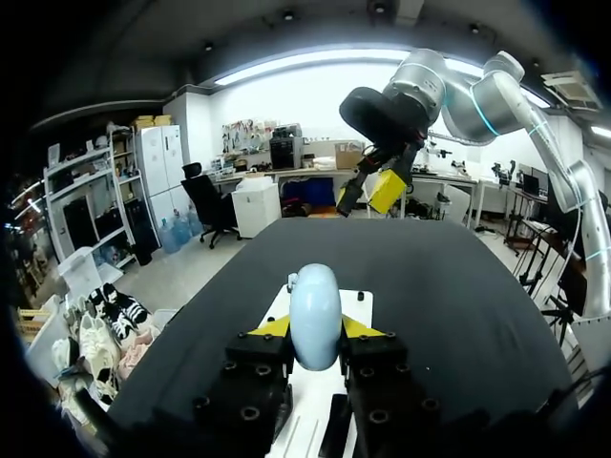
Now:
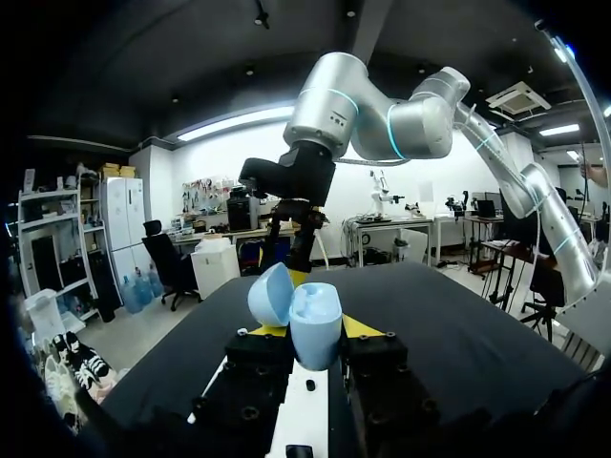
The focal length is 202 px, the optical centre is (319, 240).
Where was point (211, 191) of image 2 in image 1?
[253, 131]
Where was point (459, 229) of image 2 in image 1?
[502, 198]
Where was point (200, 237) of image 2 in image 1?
[241, 176]
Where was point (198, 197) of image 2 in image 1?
[238, 138]
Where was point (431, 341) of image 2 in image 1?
[461, 311]
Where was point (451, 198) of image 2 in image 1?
[497, 164]
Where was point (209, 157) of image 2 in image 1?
[250, 99]
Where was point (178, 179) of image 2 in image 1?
[217, 122]
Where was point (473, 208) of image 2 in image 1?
[518, 180]
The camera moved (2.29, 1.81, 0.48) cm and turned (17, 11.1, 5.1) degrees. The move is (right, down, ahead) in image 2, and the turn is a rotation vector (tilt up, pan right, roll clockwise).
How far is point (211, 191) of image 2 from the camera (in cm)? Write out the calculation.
In image 1: (253, 131)
Lens distortion: too large to triangulate
Estimated depth ≈ 302.2 cm
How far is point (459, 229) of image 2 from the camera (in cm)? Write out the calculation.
In image 1: (502, 198)
Lens distortion: too large to triangulate
Estimated depth ≈ 301.8 cm
